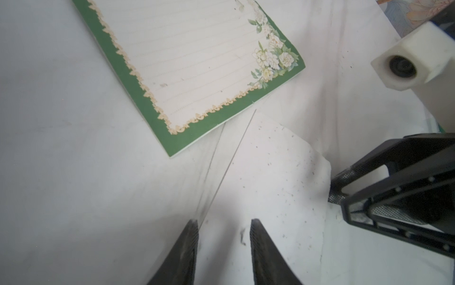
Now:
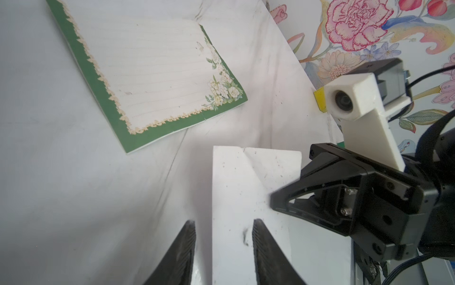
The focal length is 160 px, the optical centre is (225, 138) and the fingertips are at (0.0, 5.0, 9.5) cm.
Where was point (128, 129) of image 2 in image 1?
[168, 129]
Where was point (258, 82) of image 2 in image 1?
[318, 40]
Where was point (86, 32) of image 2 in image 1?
[111, 18]
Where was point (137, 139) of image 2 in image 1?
[179, 140]
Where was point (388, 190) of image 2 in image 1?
out of view
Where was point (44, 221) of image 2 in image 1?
[84, 232]
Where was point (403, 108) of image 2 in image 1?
out of view
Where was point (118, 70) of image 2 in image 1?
[149, 58]
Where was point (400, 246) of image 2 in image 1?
out of view
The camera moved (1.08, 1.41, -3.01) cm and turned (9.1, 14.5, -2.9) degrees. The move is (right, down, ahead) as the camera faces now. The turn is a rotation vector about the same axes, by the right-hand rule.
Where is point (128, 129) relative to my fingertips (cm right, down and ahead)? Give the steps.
Match in image 1: (168, 129)
Lens distortion: small
Without the rotation = (168, 129) rotated by (-9.1, -14.5, 2.9) degrees = (116, 151)
Disparity in y = 151 - 129 = 22 px
Pixels from centre = 151 - 138 = 13 px
Depth = (focal length * move down - pixels from centre * move ahead) / disparity = (160 * 1.41 - 13 * (-3.01)) / 22 = (225.6 - (-39.13)) / 22 = 264.73 / 22 = 12.0 cm
Right of the camera = (x - centre x) * depth / focal length = (128 - 225) * 12.0 / 160 = -7.3 cm
Down from the camera = (y - centre y) * depth / focal length = (129 - 138) * 12.0 / 160 = -0.7 cm
From the fingertips = (right, down, depth) - fingertips = (-7.3, -0.7, 12.0) - (0.0, 5.0, 9.5) = (-7.3, -5.7, 2.5) cm
Between the fingers? no
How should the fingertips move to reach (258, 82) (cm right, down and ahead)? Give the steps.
Match in image 1: (318, 40)
Lens distortion: small
Without the rotation = (318, 40) rotated by (-9.1, -14.5, 2.9) degrees = (269, 83)
Disparity in x = 269 - 258 = 11 px
Pixels from centre = 269 - 225 = 44 px
Depth = (focal length * move right - pixels from centre * move ahead) / disparity = (160 * 1.08 - 44 * (-3.01)) / 11 = (172.8 - (-132.44)) / 11 = 305.24 / 11 = 27.7 cm
Right of the camera ~ 5.8 cm
Down from the camera ~ -9.2 cm
From the fingertips = (right, down, depth) - fingertips = (5.8, -9.2, 27.7) - (0.0, 5.0, 9.5) = (5.8, -14.2, 18.2) cm
Between the fingers? no
